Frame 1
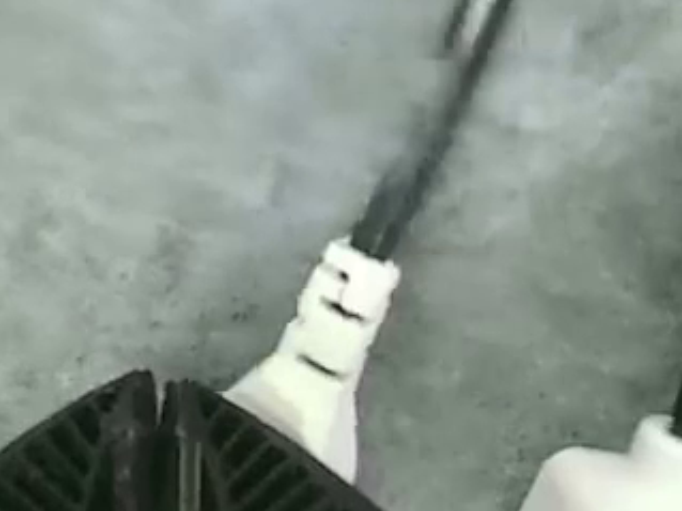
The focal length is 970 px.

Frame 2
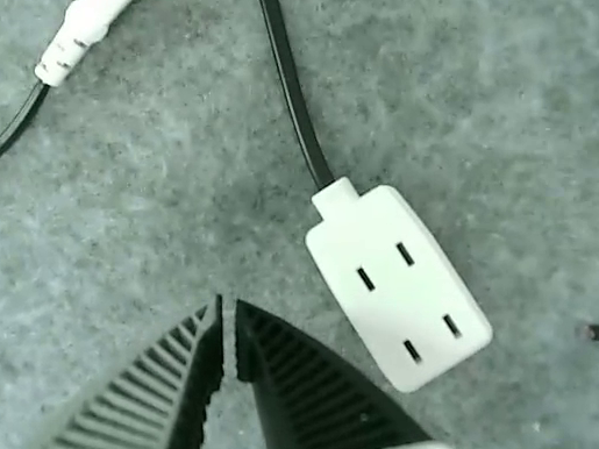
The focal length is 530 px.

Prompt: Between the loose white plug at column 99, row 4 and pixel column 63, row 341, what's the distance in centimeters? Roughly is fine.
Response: about 8 cm

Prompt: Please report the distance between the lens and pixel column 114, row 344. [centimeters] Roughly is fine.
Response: about 13 cm

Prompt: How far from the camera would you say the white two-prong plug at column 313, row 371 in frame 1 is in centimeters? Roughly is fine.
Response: about 13 cm

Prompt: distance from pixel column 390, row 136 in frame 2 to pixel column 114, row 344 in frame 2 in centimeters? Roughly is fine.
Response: about 8 cm

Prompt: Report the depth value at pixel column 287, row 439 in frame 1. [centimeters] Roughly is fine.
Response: about 11 cm

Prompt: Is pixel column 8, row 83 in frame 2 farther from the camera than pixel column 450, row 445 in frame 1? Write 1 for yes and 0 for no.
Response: 0

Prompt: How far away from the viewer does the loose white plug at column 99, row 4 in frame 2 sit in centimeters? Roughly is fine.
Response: about 11 cm

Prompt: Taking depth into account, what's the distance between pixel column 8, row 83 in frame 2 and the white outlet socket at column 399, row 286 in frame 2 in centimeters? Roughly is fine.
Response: about 10 cm

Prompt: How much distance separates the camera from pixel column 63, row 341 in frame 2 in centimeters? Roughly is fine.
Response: about 13 cm

